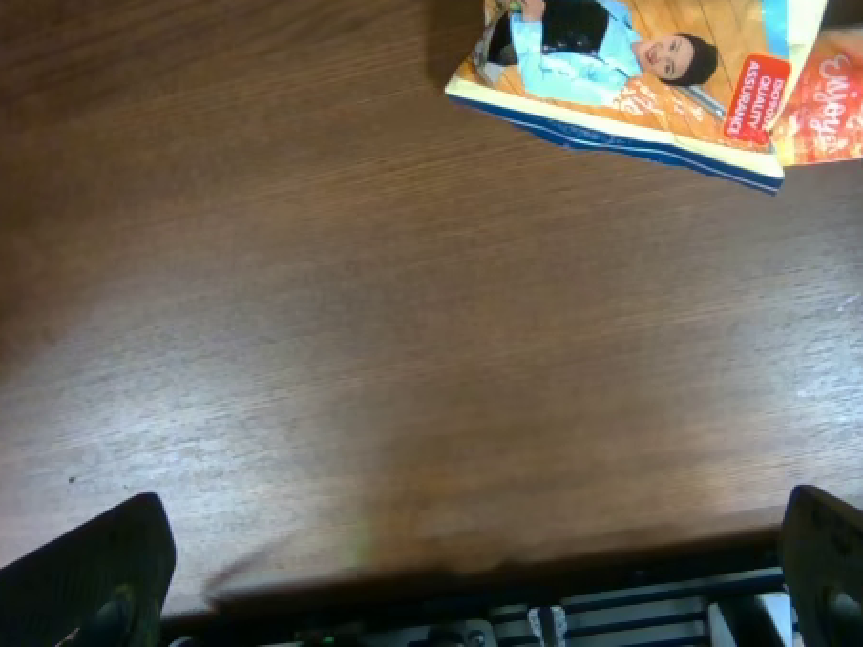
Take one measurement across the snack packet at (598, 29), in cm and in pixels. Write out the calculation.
Physical size: about 11.5 cm
Edges: (485, 4), (798, 75)
Apparent size = sqrt((798 - 485)^2 + (75 - 4)^2) = 321 px
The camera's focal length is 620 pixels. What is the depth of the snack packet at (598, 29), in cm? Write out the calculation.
Distance = focal length * physical size / apparent size = 620 * 11.5 / 321 = 22.2 cm
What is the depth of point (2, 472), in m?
0.370
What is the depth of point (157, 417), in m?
0.350
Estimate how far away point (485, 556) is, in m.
0.379
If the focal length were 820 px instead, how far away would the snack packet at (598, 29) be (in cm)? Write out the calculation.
Distance = focal length * physical size / apparent size = 820 * 11.5 / 321 = 29.4 cm
